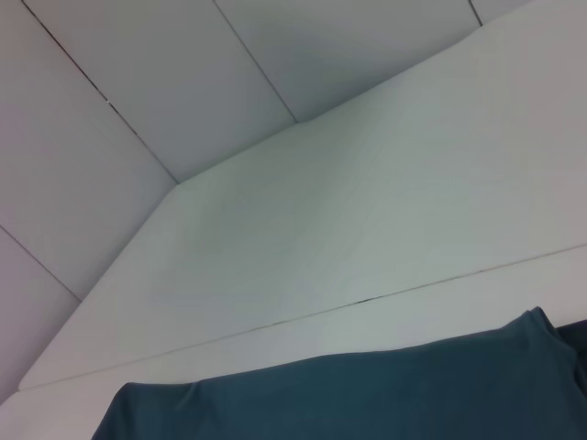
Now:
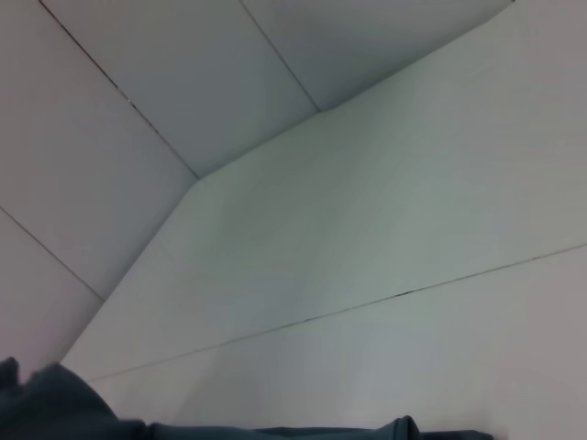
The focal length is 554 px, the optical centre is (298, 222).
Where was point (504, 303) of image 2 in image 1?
[451, 312]
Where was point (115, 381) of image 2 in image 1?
[90, 380]
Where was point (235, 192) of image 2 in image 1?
[213, 197]
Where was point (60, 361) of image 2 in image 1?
[36, 360]
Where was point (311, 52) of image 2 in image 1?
[290, 66]
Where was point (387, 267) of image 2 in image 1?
[351, 275]
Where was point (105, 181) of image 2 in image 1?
[84, 184]
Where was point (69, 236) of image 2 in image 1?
[48, 237]
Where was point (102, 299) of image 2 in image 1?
[78, 299]
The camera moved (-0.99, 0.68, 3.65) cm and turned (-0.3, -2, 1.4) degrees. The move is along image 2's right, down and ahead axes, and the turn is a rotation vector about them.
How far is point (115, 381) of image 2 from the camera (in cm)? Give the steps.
Same point in image 1: (90, 380)
Lens distortion: small
Without the rotation = (90, 380) rotated by (0.3, 2, -1.4) degrees = (116, 380)
Disparity in x = 116 - 115 = 1 px, too small to triangulate
Depth ≈ 75.6 cm
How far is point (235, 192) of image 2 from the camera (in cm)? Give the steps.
Same point in image 1: (213, 197)
Lens distortion: small
Without the rotation = (213, 197) rotated by (0.3, 2, -1.4) degrees = (232, 196)
Disparity in y = 196 - 192 = 4 px, too small to triangulate
Depth ≈ 105.1 cm
